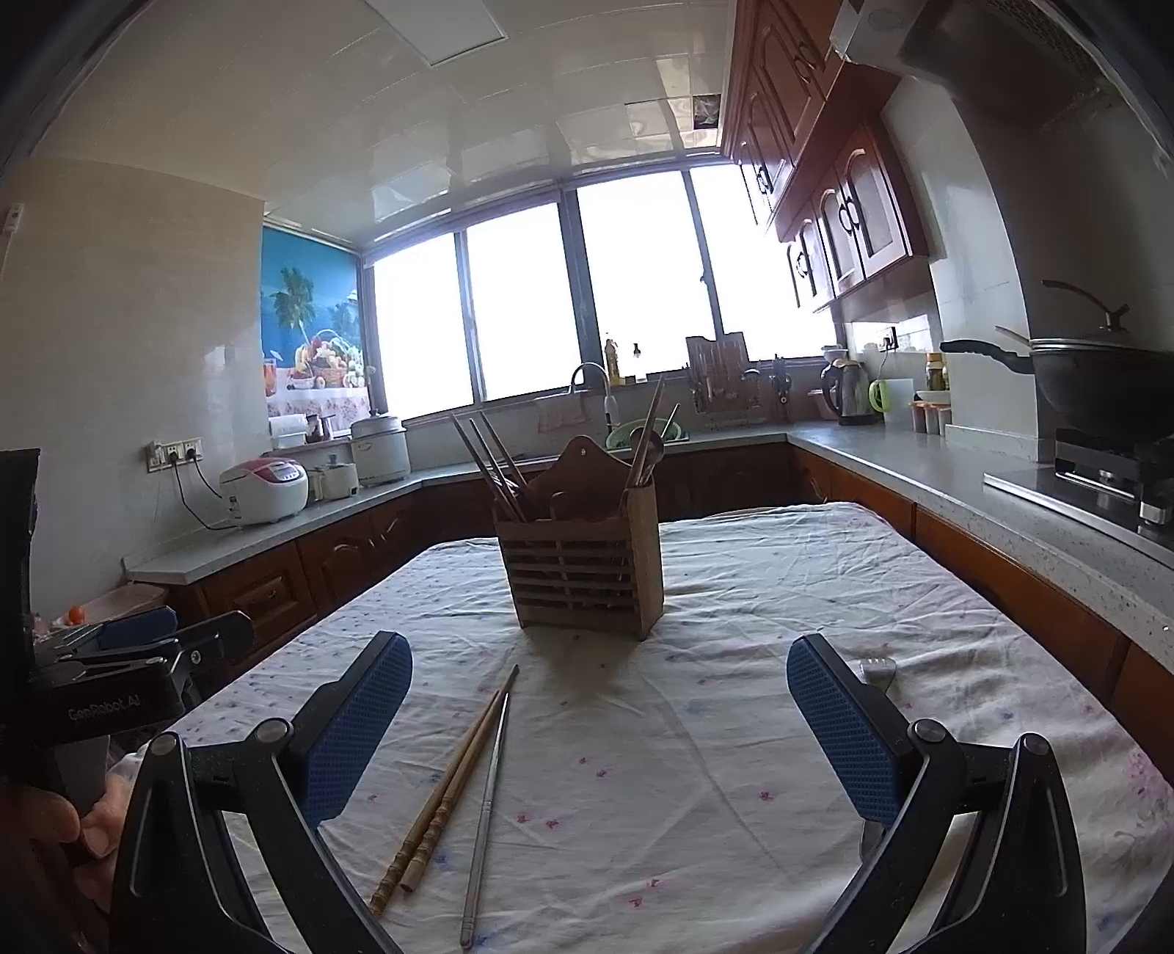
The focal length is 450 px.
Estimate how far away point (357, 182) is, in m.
1.566
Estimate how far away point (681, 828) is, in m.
0.187
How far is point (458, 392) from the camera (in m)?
2.466
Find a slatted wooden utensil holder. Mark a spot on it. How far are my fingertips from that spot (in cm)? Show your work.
Where the fingertips would meet: pixel (600, 628), depth ≈ 12.9 cm
Slatted wooden utensil holder: pixel (585, 568), depth ≈ 41.2 cm
Ahead = object depth − fingertip depth = 41.2 − 12.9 = 28.3 cm
Right of the fingertips ≈ -1.2 cm
Down from the fingertips ≈ 2.2 cm
Straight-line distance = √(ahead² + right² + down²) = √(28.3² + (-1.2)² + 2.2²) = 28.4 cm
